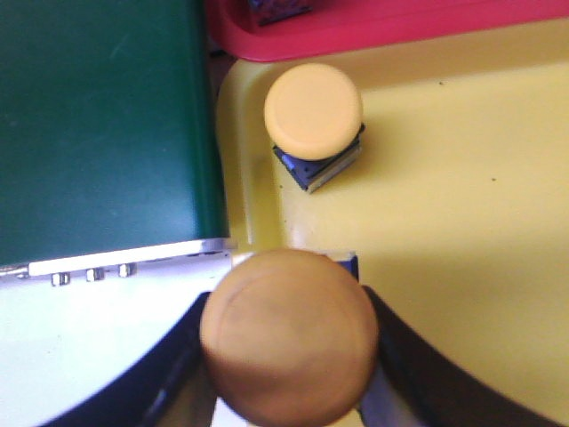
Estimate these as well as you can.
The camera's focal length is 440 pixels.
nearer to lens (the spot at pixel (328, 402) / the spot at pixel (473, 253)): The spot at pixel (328, 402).
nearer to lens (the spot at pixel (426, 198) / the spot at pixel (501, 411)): The spot at pixel (501, 411).
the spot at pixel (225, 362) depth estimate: 3.4 inches.
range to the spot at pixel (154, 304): 9.6 inches.
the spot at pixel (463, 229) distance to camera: 9.2 inches.
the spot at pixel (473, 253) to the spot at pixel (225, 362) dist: 7.1 inches.
